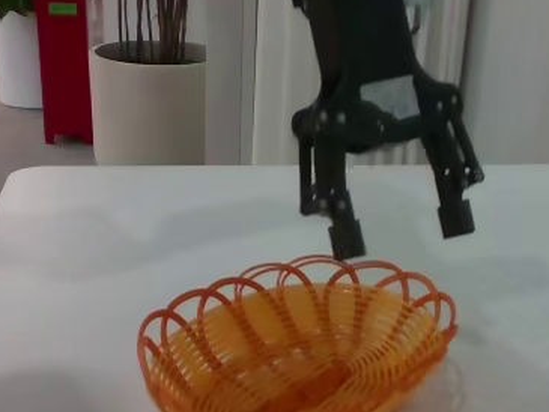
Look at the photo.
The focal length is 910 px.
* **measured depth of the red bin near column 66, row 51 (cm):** 319.7
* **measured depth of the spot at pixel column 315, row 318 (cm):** 49.2
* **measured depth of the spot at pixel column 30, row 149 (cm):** 319.3
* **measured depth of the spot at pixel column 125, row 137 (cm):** 246.2
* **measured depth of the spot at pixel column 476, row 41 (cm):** 197.7
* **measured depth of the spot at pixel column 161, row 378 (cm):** 43.0
